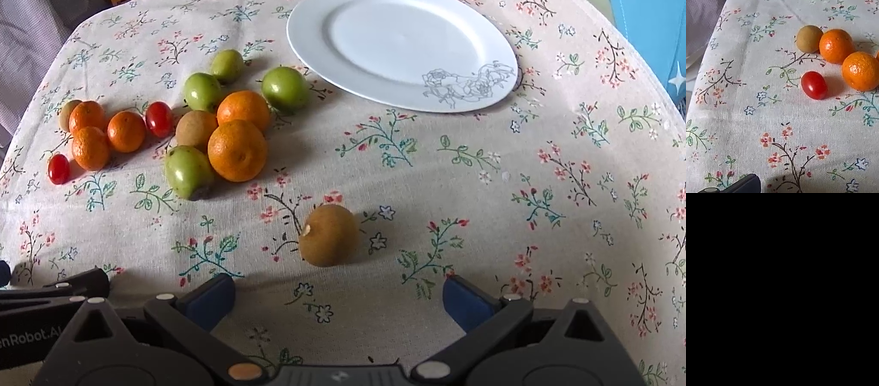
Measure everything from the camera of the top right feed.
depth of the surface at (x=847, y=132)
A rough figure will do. 7 inches
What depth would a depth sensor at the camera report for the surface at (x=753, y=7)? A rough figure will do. 11 inches
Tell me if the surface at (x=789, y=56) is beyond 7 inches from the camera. yes
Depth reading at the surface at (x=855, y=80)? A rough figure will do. 7 inches
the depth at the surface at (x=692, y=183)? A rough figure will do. 7 inches
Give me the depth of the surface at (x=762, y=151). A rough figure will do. 7 inches
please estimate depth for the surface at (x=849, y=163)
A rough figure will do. 6 inches
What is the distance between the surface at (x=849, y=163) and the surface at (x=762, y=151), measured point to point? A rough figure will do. 3 inches
